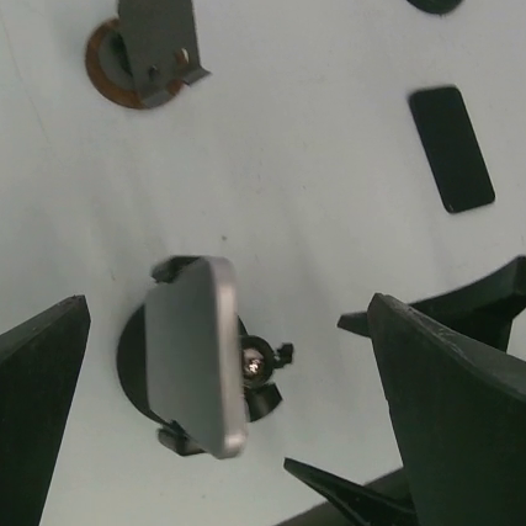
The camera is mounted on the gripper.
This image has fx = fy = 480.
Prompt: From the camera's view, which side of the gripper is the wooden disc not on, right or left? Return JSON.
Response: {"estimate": "right"}

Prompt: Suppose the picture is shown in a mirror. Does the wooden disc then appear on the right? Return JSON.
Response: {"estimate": "yes"}

